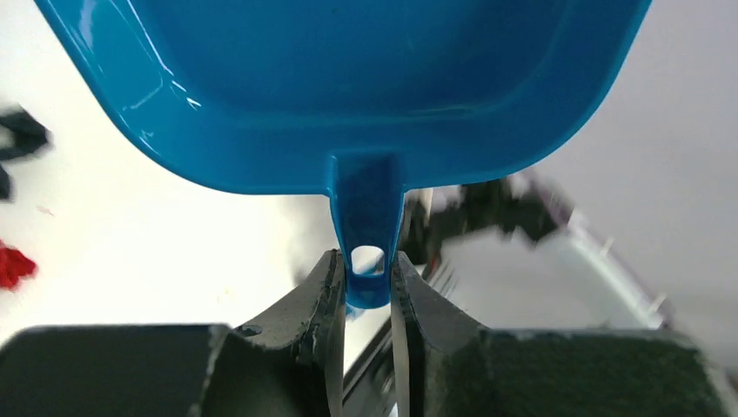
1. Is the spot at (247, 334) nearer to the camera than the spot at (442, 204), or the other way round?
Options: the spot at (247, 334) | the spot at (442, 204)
the spot at (247, 334)
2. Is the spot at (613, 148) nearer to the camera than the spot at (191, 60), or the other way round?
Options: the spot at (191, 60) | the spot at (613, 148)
the spot at (191, 60)
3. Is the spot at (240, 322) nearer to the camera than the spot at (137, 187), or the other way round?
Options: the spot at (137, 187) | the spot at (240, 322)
the spot at (137, 187)
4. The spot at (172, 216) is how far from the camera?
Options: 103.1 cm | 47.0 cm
47.0 cm
